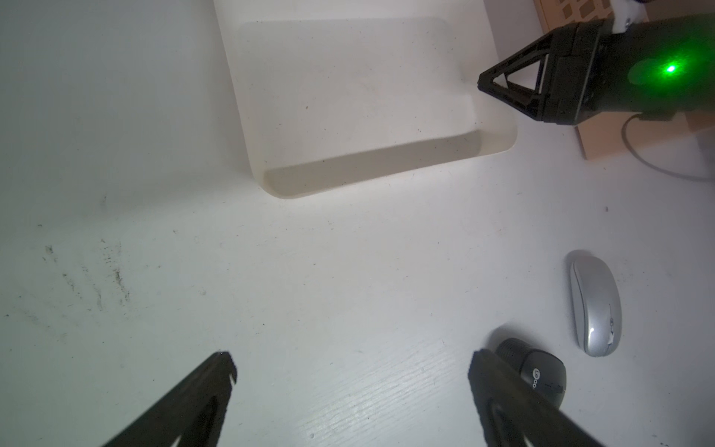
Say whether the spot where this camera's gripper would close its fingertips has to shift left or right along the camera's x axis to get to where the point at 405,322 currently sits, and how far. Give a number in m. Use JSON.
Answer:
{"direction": "right", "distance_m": 0.051}

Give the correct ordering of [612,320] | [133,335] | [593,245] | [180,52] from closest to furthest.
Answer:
[133,335], [180,52], [612,320], [593,245]

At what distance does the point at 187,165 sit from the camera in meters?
0.219

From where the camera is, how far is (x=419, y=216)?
10.55 inches

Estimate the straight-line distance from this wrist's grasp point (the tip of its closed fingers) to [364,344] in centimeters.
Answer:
15.7

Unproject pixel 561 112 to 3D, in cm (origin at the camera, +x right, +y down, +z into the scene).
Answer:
(17.5, -8.6, 21.1)

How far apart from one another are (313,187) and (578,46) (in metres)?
0.239

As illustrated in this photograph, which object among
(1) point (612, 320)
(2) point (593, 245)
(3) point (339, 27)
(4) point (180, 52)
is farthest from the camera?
(2) point (593, 245)

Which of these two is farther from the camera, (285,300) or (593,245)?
(593,245)

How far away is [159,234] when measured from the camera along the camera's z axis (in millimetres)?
209

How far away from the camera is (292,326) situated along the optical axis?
226 mm

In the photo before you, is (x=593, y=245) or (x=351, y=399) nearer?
(x=351, y=399)

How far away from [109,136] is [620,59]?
0.407m

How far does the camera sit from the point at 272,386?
21.8cm

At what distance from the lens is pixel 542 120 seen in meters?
0.226

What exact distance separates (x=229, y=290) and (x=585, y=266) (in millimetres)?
407

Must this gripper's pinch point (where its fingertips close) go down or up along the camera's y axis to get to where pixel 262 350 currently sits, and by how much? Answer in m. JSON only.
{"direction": "down", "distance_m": 0.056}

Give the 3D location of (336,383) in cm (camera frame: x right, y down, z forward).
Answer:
(-1.6, 14.1, 23.1)

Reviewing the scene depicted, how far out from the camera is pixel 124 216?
0.204 metres

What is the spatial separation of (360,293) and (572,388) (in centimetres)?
29.1

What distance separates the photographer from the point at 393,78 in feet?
0.918

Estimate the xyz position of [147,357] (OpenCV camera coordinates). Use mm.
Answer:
(-164, 102, 198)

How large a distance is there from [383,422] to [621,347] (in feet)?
1.105

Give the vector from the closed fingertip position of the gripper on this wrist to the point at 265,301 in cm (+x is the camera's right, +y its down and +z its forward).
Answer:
(-7.9, 1.7, 12.8)

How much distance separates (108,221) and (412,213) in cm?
26.8

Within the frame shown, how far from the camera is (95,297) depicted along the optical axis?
19.4 centimetres
